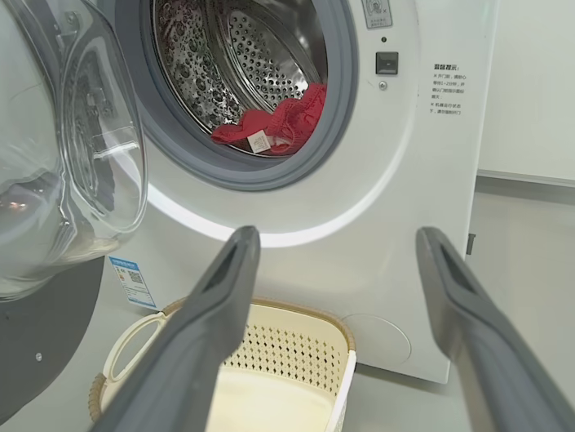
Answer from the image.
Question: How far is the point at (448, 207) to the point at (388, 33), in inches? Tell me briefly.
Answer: Close to 6.9 inches.

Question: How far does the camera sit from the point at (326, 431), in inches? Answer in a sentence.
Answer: It's about 14.9 inches away.

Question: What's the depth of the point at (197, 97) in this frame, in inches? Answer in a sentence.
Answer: The depth is 24.1 inches.

